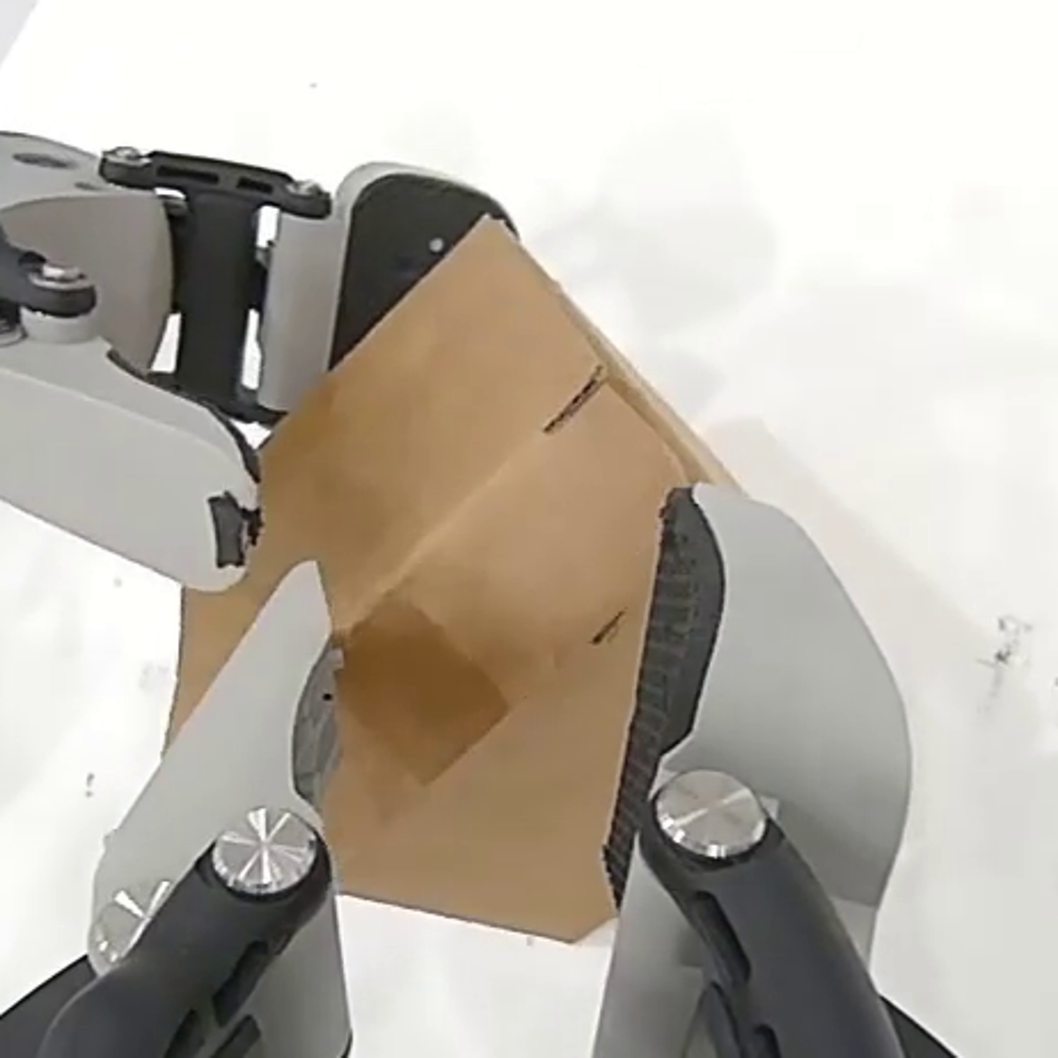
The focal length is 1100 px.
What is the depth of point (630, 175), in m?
0.285
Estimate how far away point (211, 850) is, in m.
0.088
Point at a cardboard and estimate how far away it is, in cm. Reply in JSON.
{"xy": [498, 541], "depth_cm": 15.2}
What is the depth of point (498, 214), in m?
0.210
